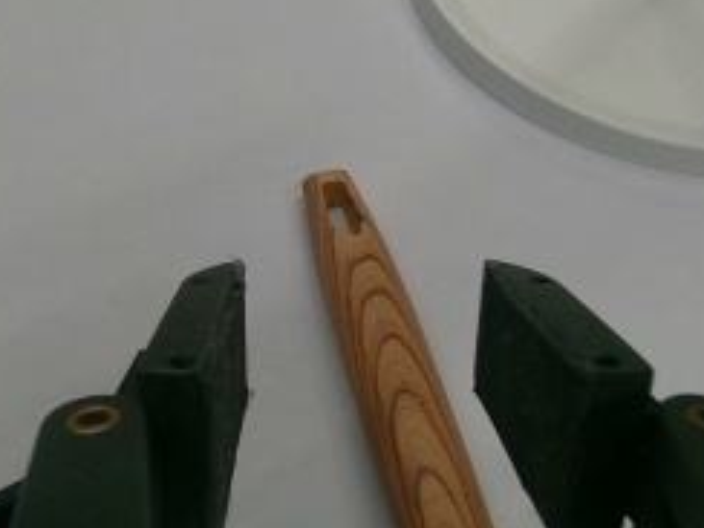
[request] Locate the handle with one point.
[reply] <393, 350>
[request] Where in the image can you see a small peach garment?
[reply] Not in this picture.
